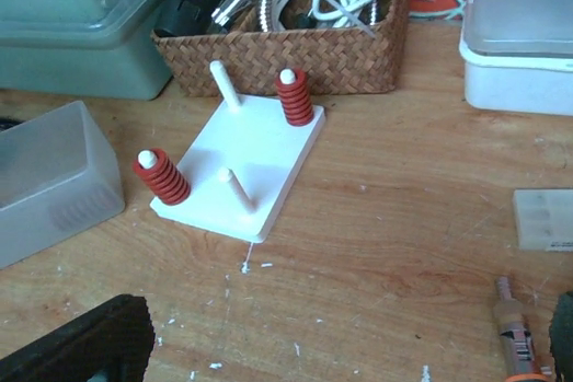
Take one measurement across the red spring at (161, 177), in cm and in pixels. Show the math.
Real size ≈ 2.8 cm
Opposite edges: (150, 188), (174, 166)
Size in the image = √((174 - 150)² + (188 - 166)²) = 33 px
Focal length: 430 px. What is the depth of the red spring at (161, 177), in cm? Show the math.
Distance from the camera = focal length × real size / size in the image = 430 × 2.8 / 33 = 36.5 cm
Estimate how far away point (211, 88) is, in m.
0.487
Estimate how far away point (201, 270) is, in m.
0.367
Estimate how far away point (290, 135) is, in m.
0.432
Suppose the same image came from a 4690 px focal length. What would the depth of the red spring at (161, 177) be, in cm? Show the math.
Distance from the camera = focal length × real size / size in the image = 4690 × 2.8 / 33 = 397.9 cm
